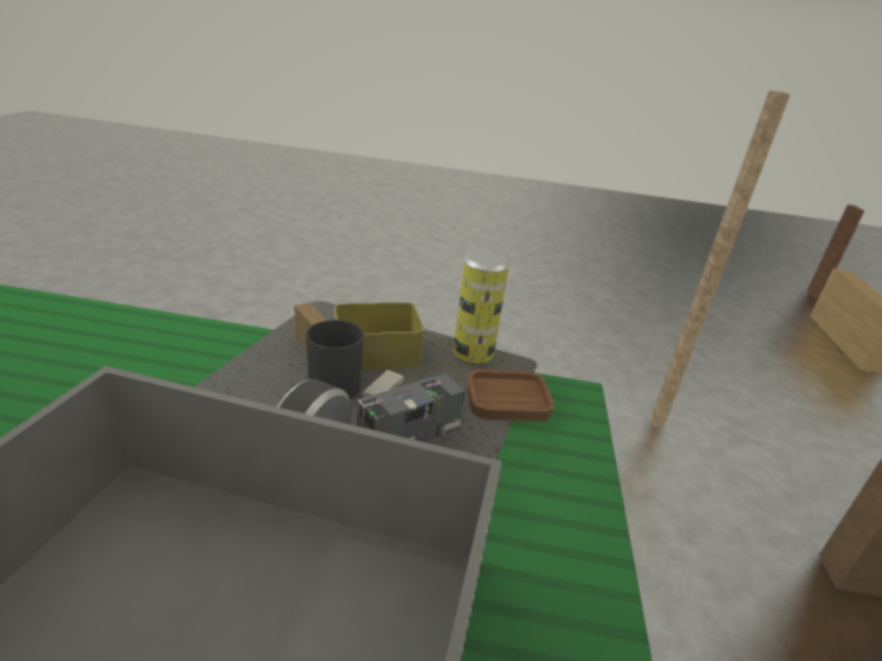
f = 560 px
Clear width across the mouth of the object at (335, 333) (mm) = 58
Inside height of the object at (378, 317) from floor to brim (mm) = 48
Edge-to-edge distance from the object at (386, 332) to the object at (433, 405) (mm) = 87
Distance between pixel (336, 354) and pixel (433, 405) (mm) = 115
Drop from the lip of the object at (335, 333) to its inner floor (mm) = 67
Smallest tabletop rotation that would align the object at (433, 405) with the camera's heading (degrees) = 53
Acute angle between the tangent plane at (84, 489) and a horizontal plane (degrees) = 90
